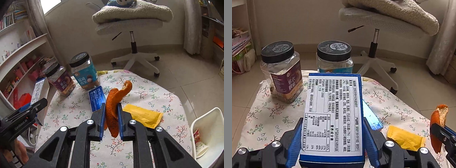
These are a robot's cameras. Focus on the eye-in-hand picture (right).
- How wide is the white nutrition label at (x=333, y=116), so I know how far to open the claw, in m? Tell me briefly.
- That'd be about 0.051 metres.
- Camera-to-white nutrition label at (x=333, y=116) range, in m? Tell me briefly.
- Looks like 0.107 metres.
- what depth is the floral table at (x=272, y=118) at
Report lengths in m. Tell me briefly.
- It's roughly 0.315 metres from the lens.
